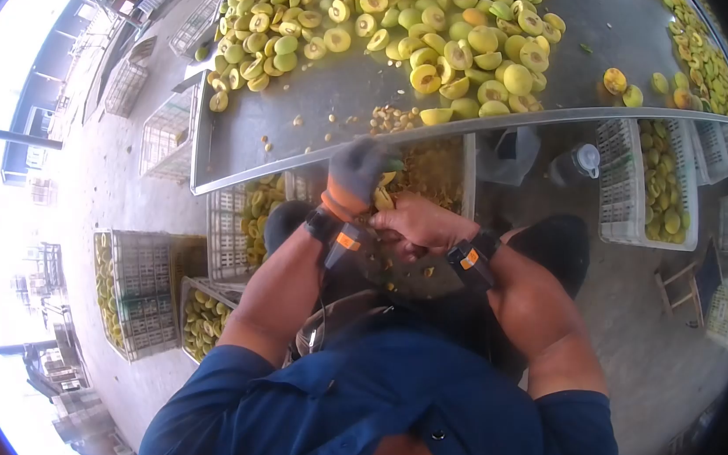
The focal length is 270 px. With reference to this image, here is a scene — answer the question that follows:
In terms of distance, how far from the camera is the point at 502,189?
0.852 m

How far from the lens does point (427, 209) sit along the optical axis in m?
0.349

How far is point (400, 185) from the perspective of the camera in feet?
2.756

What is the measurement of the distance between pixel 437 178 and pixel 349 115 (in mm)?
405

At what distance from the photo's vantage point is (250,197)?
975 mm

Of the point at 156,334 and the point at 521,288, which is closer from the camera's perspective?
the point at 521,288

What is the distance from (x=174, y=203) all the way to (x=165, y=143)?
35.4 cm

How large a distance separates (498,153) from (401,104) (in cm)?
44.7

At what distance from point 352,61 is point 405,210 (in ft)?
1.327

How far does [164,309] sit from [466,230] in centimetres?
104.4

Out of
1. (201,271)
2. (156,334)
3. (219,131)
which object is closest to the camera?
(219,131)

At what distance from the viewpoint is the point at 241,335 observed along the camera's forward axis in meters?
0.306

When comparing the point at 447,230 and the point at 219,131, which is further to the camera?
the point at 219,131

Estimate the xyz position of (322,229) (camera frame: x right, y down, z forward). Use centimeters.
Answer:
(-5.7, 0.3, 37.7)

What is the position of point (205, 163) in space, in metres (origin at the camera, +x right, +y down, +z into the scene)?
(-0.437, -0.175, 0.644)

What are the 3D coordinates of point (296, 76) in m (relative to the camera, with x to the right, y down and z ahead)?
(-0.164, -0.373, 0.580)

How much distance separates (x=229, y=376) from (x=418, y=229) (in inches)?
10.95

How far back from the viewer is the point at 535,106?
1.311 ft

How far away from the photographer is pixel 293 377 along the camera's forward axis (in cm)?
21.4

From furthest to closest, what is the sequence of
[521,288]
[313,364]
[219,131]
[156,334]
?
[156,334] > [219,131] > [521,288] > [313,364]

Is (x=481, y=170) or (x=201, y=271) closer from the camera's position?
(x=481, y=170)

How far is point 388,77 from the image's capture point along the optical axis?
0.509 meters

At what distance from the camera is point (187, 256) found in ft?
3.005
